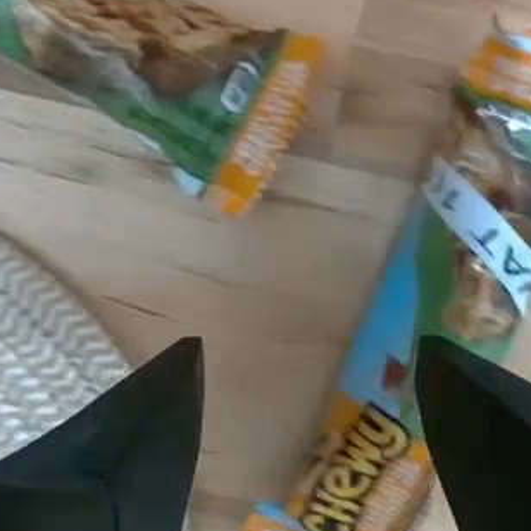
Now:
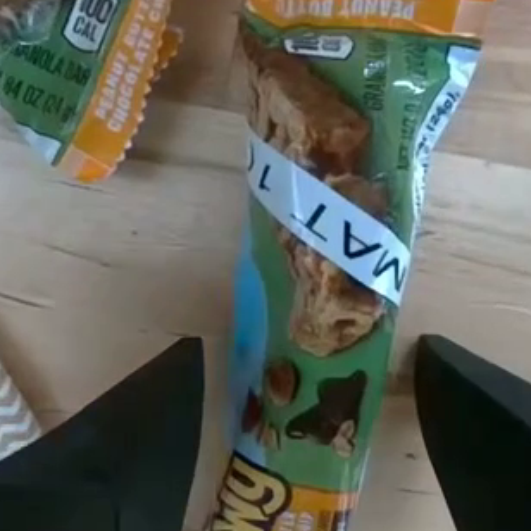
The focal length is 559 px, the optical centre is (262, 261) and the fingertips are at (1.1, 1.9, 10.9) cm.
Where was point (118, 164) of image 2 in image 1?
[253, 201]
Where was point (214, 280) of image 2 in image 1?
[320, 300]
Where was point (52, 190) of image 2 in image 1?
[184, 221]
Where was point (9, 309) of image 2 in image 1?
[140, 318]
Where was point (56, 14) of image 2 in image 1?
[215, 85]
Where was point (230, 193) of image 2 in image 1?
[340, 232]
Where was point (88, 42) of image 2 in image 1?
[235, 106]
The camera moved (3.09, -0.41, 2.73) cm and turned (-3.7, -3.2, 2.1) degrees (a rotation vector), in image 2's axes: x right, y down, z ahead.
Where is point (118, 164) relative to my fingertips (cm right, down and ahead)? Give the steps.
In image 1: (253, 201)
Lens distortion: small
Corrected for the turn = (253, 201) rotated by (3.7, 3.2, -2.1) degrees = (281, 164)
Parallax in x = 281 - 118 = 163 px
Pixels from centre = 281 - 262 = 19 px
Depth = (focal length * move right - pixels from centre * move ahead) / parallax = (559 * 3.09 - 19 * 2.73) / 163 = (1727.31 - 51.87) / 163 = 1675.44 / 163 = 10.3 cm
Right of the camera = (x - centre x) * depth / focal length = (118 - 262) * 10.3 / 559 = -2.7 cm
Down from the camera = (y - centre y) * depth / focal length = (164 - 261) * 10.3 / 559 = -1.8 cm
From the fingertips = (right, down, depth) - fingertips = (-2.7, -1.8, 10.3) - (1.1, 1.9, 10.9) = (-3.8, -3.7, -0.6) cm
Between the fingers? no
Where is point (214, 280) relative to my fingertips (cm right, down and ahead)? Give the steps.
In image 1: (320, 300)
Lens distortion: small
Corrected for the turn = (320, 300) rotated by (3.7, 3.2, -2.1) degrees = (352, 261)
Parallax in x = 352 - 214 = 138 px
Pixels from centre = 352 - 262 = 90 px
Depth = (focal length * move right - pixels from centre * move ahead) / parallax = (559 * 3.09 - 90 * 2.73) / 138 = (1727.31 - 245.7) / 138 = 1481.61 / 138 = 10.7 cm
Right of the camera = (x - centre x) * depth / focal length = (214 - 262) * 10.7 / 559 = -0.9 cm
Down from the camera = (y - centre y) * depth / focal length = (280 - 261) * 10.7 / 559 = 0.4 cm
From the fingertips = (right, down, depth) - fingertips = (-0.9, 0.4, 10.7) - (1.1, 1.9, 10.9) = (-2.0, -1.5, -0.2) cm
Between the fingers? maybe
